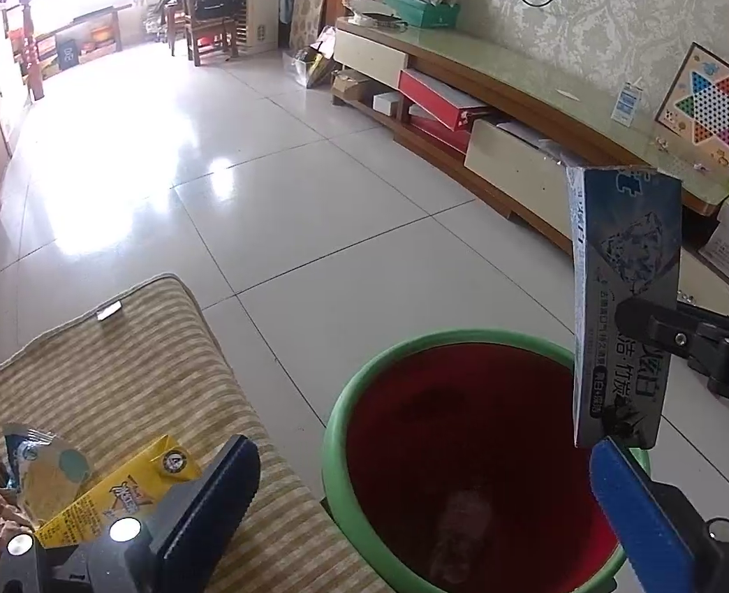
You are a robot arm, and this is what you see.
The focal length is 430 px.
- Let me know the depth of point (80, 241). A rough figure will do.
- 110 centimeters
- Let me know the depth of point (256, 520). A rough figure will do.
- 22 centimeters
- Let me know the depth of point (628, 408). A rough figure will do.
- 18 centimeters
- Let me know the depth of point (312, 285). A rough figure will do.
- 99 centimeters
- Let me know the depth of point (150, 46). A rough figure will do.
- 302 centimeters
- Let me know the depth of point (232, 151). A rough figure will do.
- 147 centimeters
